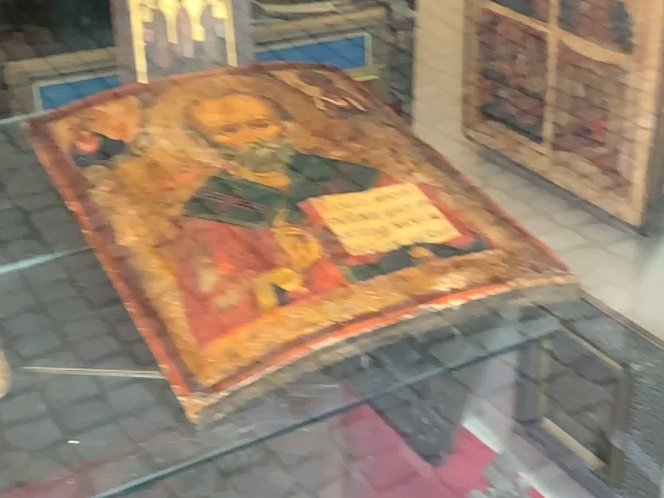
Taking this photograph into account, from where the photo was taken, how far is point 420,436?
1.01 meters

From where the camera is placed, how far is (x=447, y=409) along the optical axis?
1011 millimetres

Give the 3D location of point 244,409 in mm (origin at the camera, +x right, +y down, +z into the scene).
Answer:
(-69, 126, 924)

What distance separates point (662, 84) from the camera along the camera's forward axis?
1099 mm

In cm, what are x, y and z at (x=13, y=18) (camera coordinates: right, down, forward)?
(-18, -13, 66)

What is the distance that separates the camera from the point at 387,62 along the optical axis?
84 centimetres

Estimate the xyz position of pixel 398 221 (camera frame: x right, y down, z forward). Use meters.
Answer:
(0.06, -0.02, 1.05)

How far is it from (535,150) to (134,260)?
0.35 meters

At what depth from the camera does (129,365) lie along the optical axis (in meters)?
0.85

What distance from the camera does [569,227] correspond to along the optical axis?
1.35m

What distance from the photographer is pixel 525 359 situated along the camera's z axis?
105cm

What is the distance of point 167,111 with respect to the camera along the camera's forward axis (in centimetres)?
80

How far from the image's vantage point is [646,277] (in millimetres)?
1206
